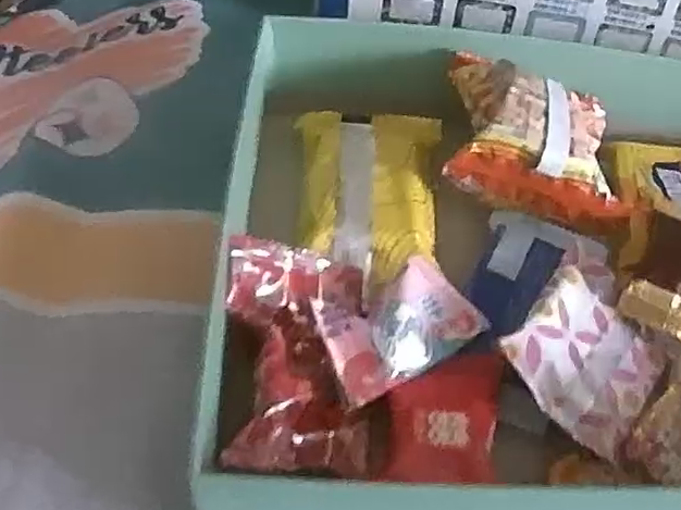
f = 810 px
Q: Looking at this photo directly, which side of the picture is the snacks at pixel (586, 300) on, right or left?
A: right
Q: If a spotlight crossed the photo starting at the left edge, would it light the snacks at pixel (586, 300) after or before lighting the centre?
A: after
